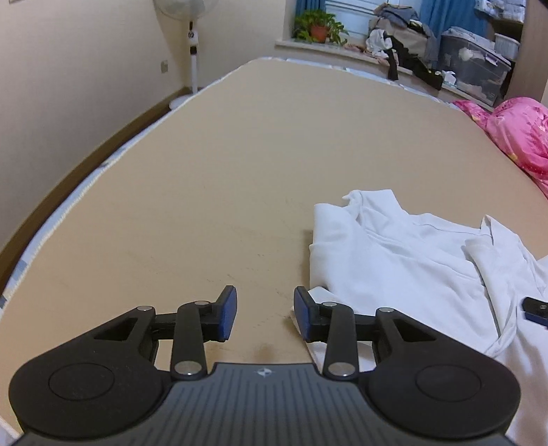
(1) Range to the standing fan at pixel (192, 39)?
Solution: 5 feet
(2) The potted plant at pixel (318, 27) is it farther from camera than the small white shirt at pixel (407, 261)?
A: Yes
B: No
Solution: A
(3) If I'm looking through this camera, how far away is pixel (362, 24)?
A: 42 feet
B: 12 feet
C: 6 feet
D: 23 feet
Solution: C
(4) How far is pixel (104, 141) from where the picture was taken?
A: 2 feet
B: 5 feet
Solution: B
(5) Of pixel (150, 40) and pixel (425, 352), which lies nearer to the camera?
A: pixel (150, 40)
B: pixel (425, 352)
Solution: B
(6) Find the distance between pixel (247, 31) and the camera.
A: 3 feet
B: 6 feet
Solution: B
